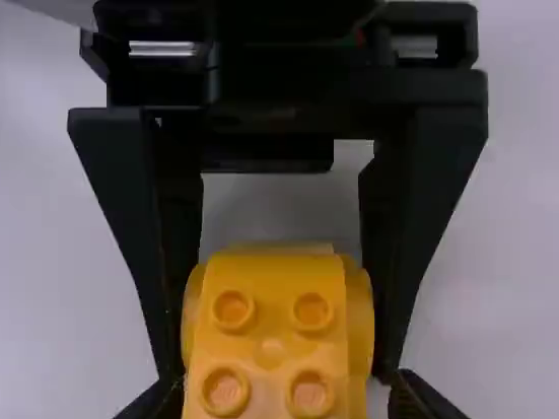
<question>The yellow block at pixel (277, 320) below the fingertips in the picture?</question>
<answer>No.</answer>
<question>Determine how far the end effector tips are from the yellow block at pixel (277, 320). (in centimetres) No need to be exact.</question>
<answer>2 centimeters.</answer>
